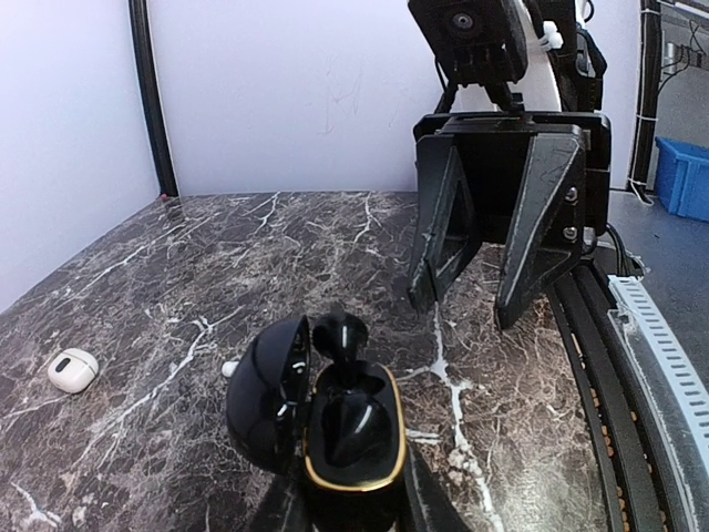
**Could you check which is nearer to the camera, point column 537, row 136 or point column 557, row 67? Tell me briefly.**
I'd say point column 537, row 136.

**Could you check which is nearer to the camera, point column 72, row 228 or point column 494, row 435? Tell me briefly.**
I'd say point column 494, row 435.

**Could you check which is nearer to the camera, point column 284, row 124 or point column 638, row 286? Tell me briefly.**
I'd say point column 638, row 286.

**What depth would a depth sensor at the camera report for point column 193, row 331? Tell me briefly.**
Roughly 349 mm from the viewpoint.

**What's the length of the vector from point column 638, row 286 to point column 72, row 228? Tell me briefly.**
Around 864 mm, point to point.

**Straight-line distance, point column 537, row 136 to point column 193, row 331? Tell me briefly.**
About 333 mm.

